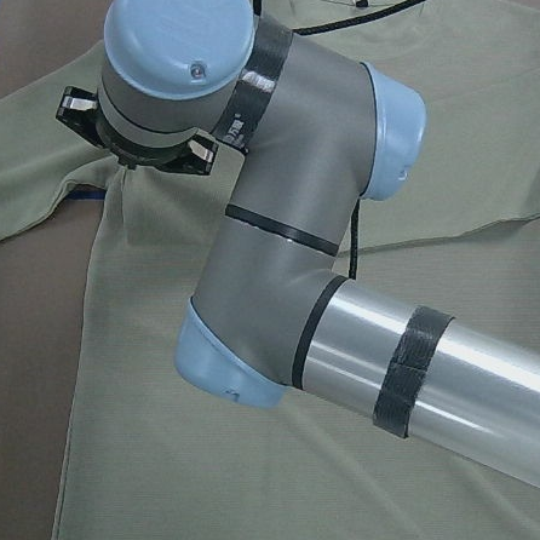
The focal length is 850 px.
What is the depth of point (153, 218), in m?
0.798
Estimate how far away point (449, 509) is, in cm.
78.3
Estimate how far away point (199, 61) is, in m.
0.451
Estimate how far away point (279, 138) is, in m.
0.501
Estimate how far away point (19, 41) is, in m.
0.962
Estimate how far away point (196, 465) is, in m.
0.792
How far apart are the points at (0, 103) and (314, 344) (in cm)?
62.2
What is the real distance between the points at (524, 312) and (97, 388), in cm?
42.7
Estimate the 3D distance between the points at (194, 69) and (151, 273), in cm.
44.1
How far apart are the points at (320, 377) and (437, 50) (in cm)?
58.4
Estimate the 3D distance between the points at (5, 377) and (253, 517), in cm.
28.1
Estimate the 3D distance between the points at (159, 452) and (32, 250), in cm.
25.4
